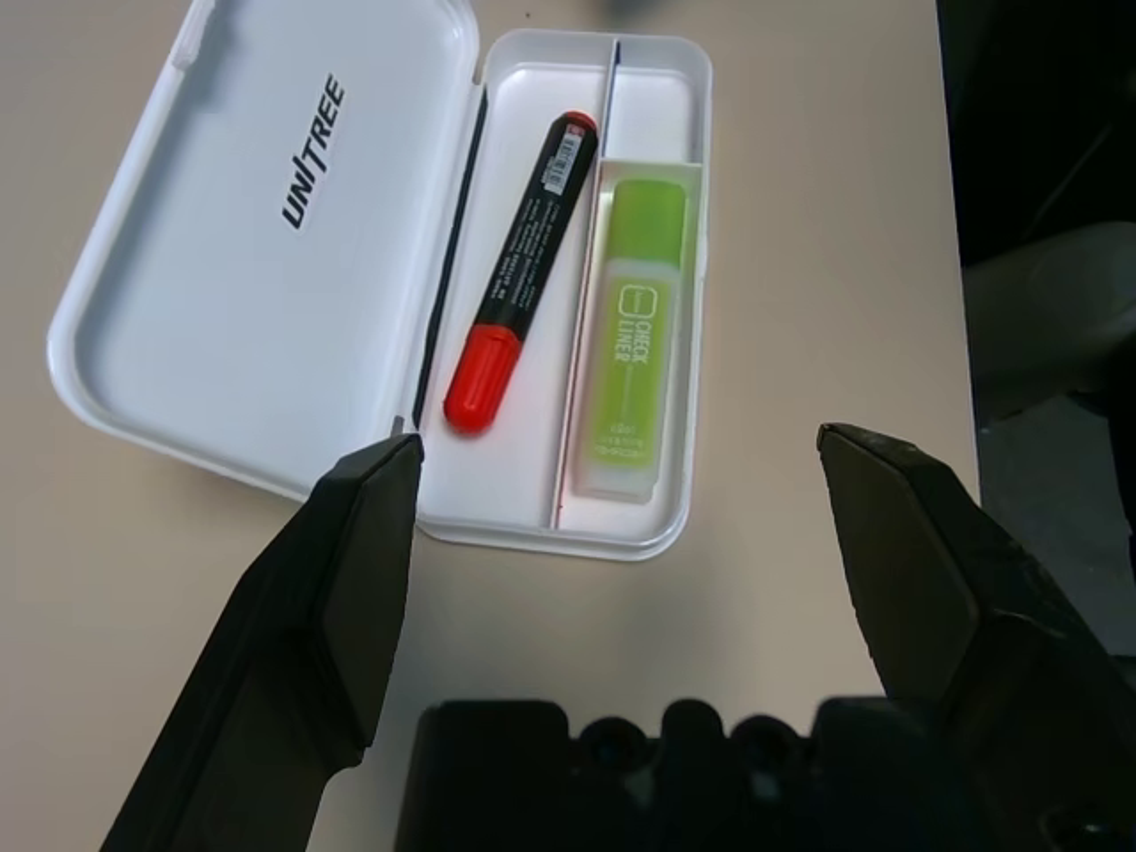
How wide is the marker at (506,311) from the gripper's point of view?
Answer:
Roughly 1.6 cm.
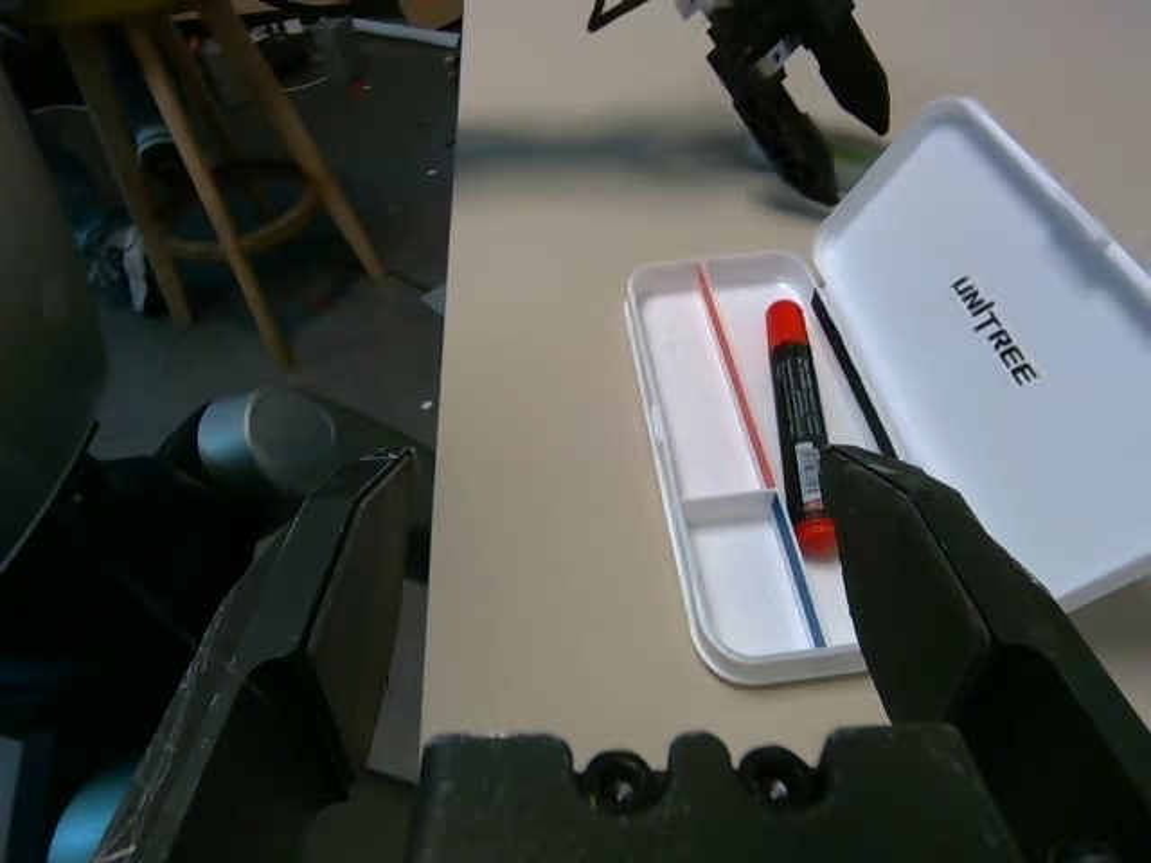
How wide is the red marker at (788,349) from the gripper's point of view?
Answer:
Roughly 1.6 cm.
